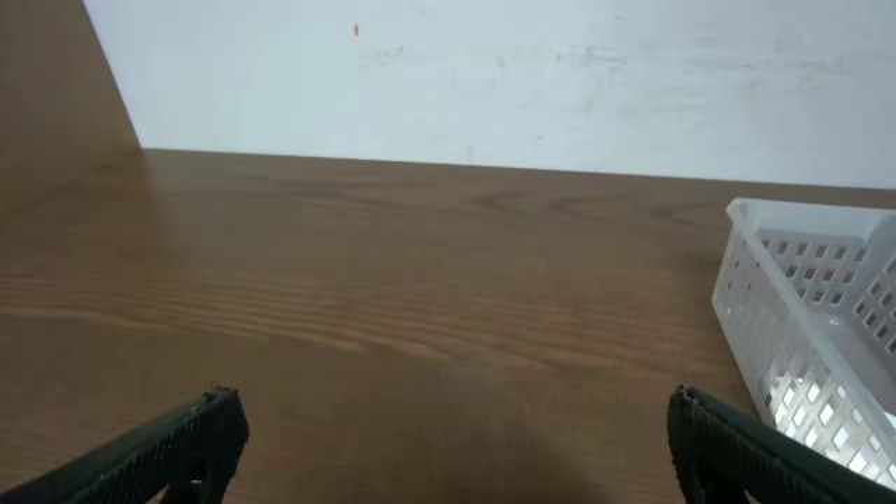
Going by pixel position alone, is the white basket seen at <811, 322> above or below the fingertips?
Above
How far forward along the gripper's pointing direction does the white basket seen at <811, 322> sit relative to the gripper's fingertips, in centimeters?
Around 12.7 cm
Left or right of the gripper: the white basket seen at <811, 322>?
Right
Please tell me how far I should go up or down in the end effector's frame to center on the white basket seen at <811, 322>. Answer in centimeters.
6.5 cm down
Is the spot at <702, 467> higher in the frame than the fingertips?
No
